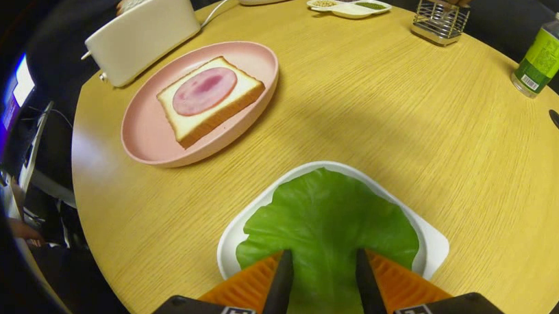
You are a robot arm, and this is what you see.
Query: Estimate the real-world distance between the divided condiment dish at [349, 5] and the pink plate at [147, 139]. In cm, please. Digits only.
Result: 47.0
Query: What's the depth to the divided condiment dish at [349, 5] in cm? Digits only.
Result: 35.9
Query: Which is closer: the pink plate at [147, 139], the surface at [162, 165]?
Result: surface at [162, 165]
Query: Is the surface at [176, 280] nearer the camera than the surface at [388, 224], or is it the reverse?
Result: surface at [388, 224]
